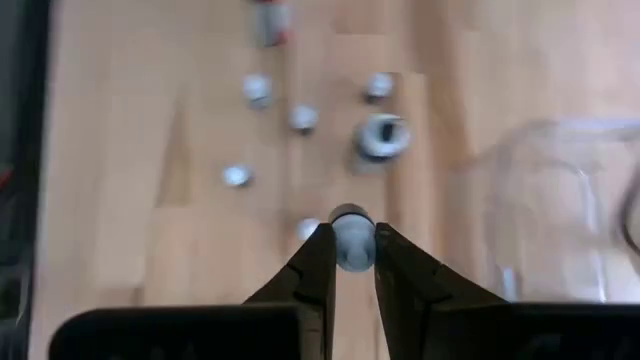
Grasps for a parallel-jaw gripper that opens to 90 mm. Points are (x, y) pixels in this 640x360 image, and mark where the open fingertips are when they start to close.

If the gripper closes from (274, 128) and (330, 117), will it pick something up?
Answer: Yes

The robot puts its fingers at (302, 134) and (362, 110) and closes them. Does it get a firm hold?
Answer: No

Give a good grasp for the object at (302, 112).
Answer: [[302, 99], [307, 150]]

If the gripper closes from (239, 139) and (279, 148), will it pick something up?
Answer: No

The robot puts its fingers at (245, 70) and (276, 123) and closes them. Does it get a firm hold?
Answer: Yes

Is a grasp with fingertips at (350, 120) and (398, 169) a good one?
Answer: Yes

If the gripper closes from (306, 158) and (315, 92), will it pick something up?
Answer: No

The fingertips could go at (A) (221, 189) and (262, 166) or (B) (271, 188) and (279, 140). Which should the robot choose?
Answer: A

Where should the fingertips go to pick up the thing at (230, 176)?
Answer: [[230, 195], [252, 160]]

